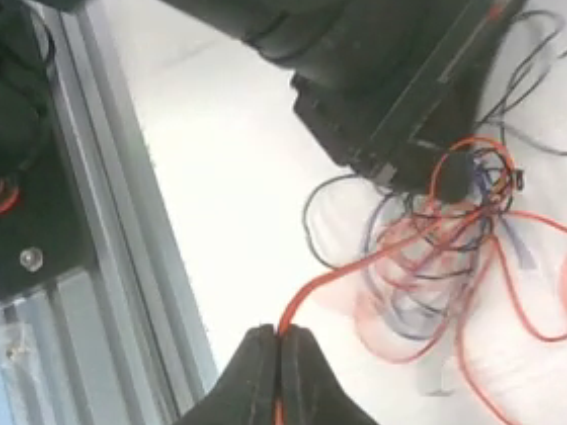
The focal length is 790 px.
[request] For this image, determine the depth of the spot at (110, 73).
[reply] Close to 0.489 m.
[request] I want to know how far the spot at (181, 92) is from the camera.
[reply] Depth: 0.467 m.
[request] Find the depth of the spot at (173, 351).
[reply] Estimated at 0.432 m.
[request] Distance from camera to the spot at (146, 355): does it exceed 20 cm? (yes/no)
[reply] yes
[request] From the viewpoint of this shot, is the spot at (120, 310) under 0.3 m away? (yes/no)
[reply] no
